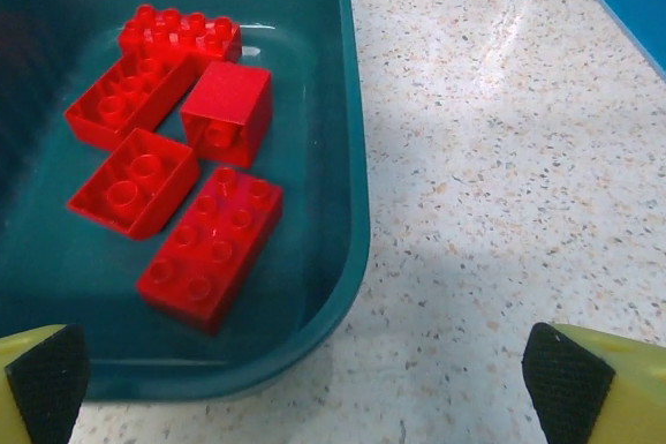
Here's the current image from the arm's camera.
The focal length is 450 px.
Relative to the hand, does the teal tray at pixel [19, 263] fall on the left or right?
Confirmed: left.
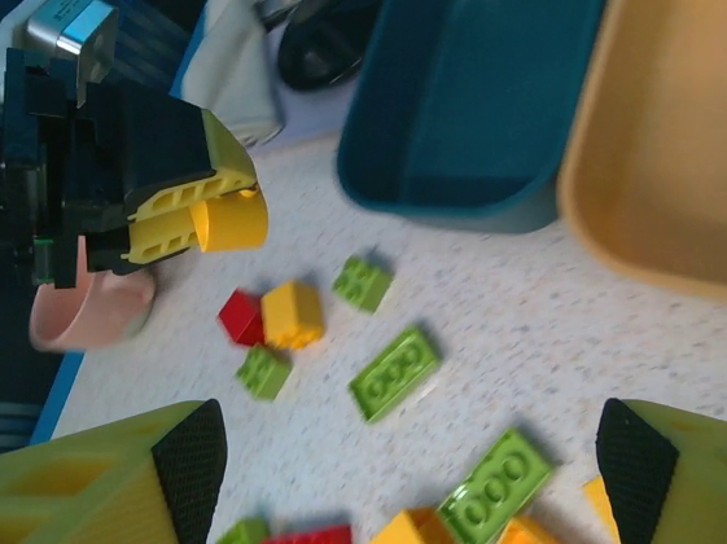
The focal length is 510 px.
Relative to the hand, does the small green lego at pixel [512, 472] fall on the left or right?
Confirmed: right.
